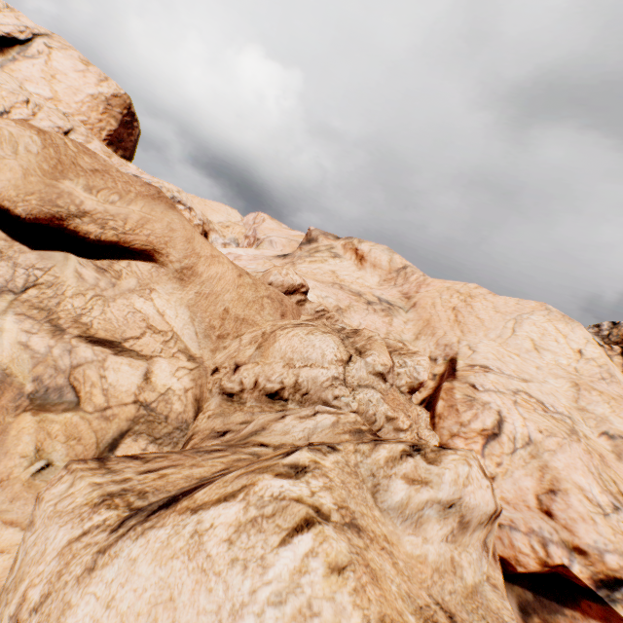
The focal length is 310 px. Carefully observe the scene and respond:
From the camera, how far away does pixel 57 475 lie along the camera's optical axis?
18.0ft

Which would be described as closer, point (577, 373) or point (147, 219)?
point (147, 219)

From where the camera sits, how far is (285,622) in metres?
2.59

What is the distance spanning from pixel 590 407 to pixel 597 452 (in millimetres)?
2851

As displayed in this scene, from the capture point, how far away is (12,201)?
376 inches

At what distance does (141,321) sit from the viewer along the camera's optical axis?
35.2 feet

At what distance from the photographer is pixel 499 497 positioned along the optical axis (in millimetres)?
12070

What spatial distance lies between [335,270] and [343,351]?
71.8 ft

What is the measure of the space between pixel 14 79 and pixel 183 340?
55914 millimetres

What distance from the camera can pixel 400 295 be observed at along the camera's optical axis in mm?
28406

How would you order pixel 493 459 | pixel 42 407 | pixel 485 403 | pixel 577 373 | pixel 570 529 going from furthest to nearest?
1. pixel 577 373
2. pixel 485 403
3. pixel 493 459
4. pixel 570 529
5. pixel 42 407

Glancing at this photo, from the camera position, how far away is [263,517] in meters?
3.35

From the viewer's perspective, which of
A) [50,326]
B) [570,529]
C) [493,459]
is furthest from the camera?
[493,459]

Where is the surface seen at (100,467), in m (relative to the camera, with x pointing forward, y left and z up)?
(5.71, 3.87, -2.87)

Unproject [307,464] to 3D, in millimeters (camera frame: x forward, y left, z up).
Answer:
(4156, 58, -2046)

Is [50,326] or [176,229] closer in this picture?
[50,326]

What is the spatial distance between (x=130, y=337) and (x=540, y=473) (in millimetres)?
15901

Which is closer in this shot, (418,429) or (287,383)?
(287,383)

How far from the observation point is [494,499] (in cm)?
520

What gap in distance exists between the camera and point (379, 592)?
2.93 m

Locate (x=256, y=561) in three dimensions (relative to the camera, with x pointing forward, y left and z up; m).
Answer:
(2.98, 0.53, -2.39)

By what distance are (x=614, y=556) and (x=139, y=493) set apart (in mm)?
14450

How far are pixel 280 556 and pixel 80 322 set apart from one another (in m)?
9.56
